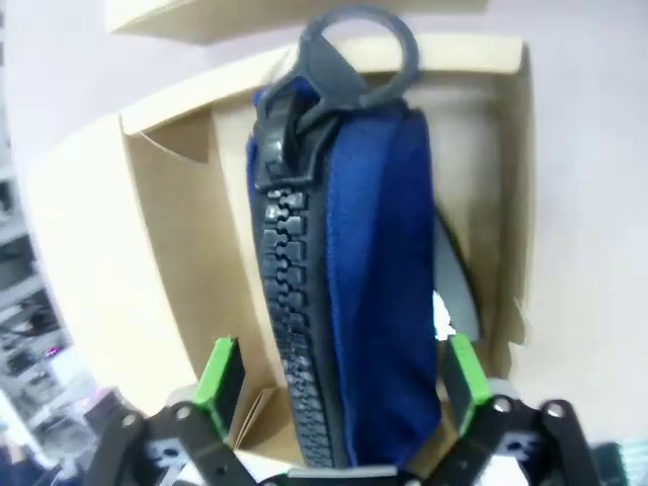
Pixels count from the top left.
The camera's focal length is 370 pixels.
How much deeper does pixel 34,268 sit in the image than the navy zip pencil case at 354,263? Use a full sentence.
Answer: From the camera, pixel 34,268 is more distant than the navy zip pencil case at 354,263 by 1545 millimetres.
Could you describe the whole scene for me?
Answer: Seen from above, an open cardboard box on a pale surface holds a blue fabric pouch with an oversized black zipper and a large ring-shaped pull, and a grey object is partly hidden beside it. Two dark gripper fingers with bright green pads reach in from the bottom of the view. Blurry clutter is visible off to the left.
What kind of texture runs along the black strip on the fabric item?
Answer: Chunky interlocking zipper teeth
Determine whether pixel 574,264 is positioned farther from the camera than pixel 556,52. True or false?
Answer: true
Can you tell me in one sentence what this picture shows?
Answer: A robot gripper's two fingers are positioned on either side of a blue zippered pouch lying in an open cardboard box.
